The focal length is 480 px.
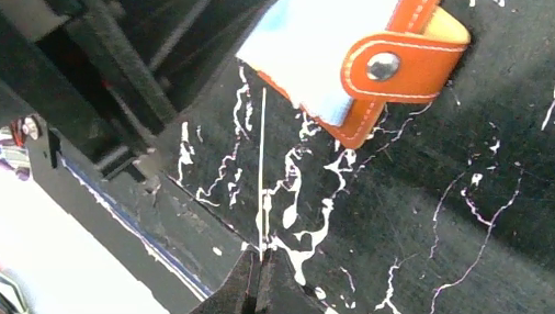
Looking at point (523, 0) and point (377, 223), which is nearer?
point (523, 0)

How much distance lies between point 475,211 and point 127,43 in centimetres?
12.6

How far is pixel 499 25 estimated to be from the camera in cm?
14.5

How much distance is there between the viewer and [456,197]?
171mm

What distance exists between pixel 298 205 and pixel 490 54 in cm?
11.1

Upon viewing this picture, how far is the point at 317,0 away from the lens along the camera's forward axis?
17.0cm

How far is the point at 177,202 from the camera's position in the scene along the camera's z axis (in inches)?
11.89

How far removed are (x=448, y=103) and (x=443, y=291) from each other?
0.250ft

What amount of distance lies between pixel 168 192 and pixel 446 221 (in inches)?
7.31

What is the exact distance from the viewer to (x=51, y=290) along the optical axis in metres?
0.559

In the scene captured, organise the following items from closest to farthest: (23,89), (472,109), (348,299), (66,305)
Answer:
(23,89), (472,109), (348,299), (66,305)

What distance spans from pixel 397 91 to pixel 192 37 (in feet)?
0.217

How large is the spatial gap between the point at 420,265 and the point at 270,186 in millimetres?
83

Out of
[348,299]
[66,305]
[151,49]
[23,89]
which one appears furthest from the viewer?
[66,305]

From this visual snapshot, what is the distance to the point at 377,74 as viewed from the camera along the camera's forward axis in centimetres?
14.5

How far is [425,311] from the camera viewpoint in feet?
0.641

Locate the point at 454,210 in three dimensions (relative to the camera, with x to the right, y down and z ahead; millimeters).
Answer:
(65, 20, 173)

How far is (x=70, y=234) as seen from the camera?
1.468ft

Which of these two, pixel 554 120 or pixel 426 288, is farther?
pixel 426 288

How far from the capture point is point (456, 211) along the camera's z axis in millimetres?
172

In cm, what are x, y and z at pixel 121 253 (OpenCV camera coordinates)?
(-12.6, 7.8, 38.1)

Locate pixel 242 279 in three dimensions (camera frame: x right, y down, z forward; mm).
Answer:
(-8, 29, 112)

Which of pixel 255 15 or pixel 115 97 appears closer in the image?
pixel 115 97
